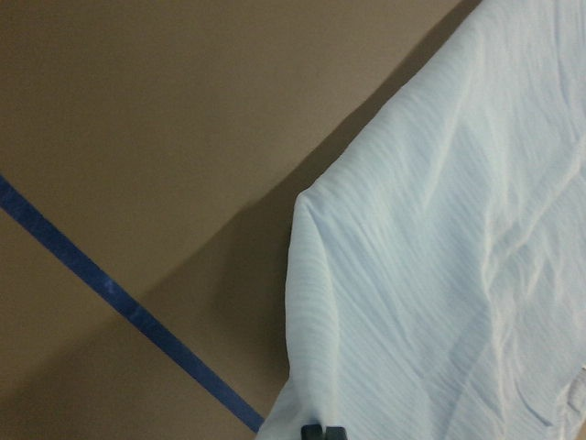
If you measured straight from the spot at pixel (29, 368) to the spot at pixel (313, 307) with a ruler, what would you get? Approximately 140 mm.
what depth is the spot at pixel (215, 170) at Depth: 235 mm.
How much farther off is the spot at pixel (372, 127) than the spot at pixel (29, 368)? My estimate is 57 mm.
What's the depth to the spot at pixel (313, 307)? It's roughly 197 mm from the lens.
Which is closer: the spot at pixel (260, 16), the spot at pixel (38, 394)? The spot at pixel (38, 394) is closest.
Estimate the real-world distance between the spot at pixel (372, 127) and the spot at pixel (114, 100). Around 145 mm, point to point.
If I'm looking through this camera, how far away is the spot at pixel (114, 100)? The depth is 211 mm.
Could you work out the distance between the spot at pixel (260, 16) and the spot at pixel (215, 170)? About 90 mm.
